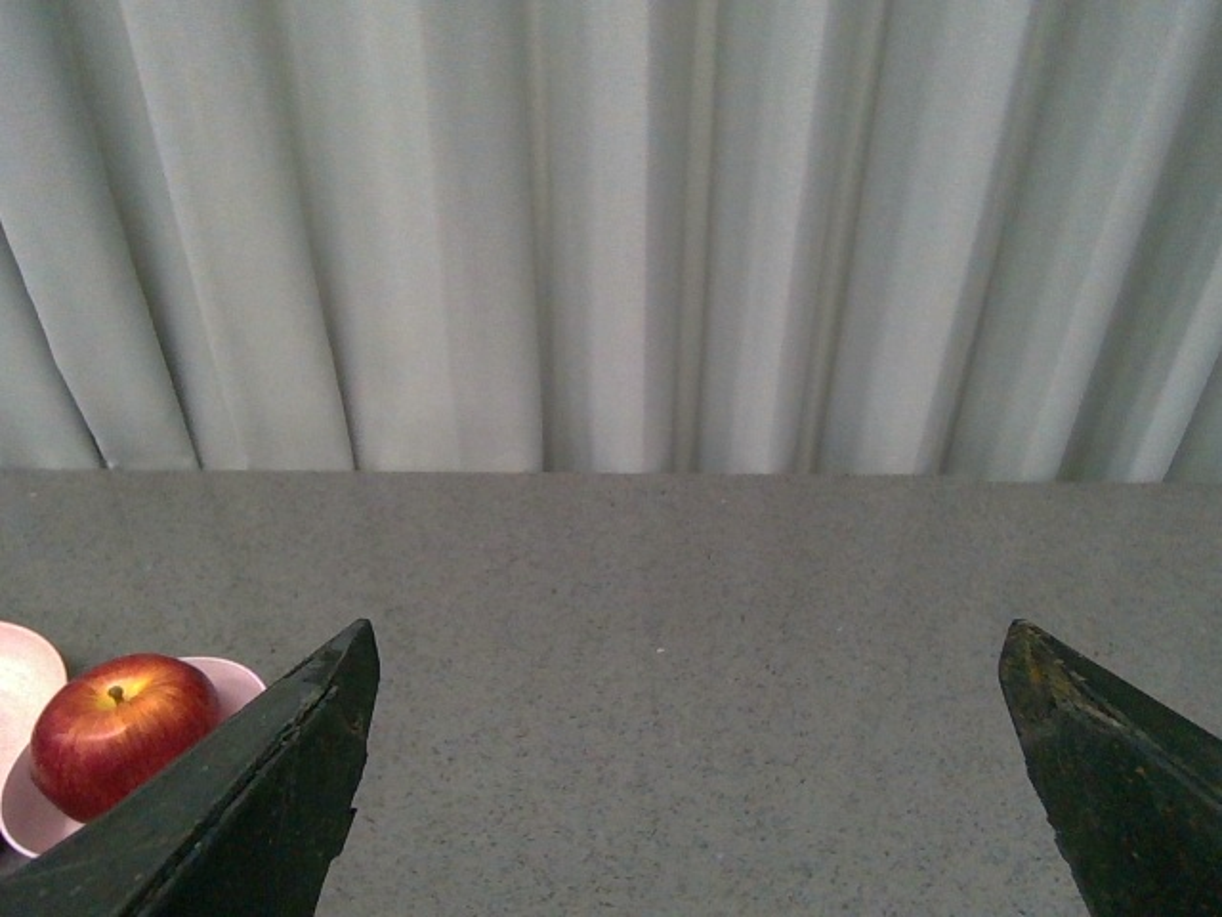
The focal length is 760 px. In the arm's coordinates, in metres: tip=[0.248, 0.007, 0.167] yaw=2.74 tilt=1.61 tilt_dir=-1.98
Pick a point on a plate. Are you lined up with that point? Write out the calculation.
Plate: pixel (35, 826)
Where the gripper would land if lowered straight down: below the image
Error right in the image ≈ -0.290 m
Error up in the image ≈ 0.164 m
Image right, in the arm's axes = (cos(yaw), sin(yaw)) = (cos(2.74), sin(2.74)) = (-0.920, 0.391)
Image up, in the arm's axes = (-sin(yaw), cos(yaw)) = (-0.391, -0.920)
Move = error right × image right + error up × image up = -0.290 × (-0.920, 0.391) + 0.164 × (-0.391, -0.920) = (0.203, -0.264) m
Target = tip + move = (0.248, 0.007) + (0.203, -0.264) = (0.451, -0.257) m
Distance to move = √(0.203² + (-0.264)²) = 0.333 m
Lined up (within 0.02 m)? 0.333 ≥ 0.02, so no
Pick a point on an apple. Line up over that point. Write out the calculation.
Apple: pixel (125, 717)
Where the gripper would land if lowered straight down: below the image
Error right in the image ≈ -0.238 m
Error up in the image ≈ 0.179 m
Image right, in the arm's axes = (cos(yaw), sin(yaw)) = (cos(2.74), sin(2.74)) = (-0.920, 0.391)
Image up, in the arm's axes = (-sin(yaw), cos(yaw)) = (-0.391, -0.920)
Move = error right × image right + error up × image up = -0.238 × (-0.920, 0.391) + 0.179 × (-0.391, -0.920) = (0.149, -0.258) m
Target = tip + move = (0.248, 0.007) + (0.149, -0.258) = (0.397, -0.251) m
Distance to move = √(0.149² + (-0.258)²) = 0.298 m
Lined up before moving (within 0.02 m)? 0.298 ≥ 0.02, so no
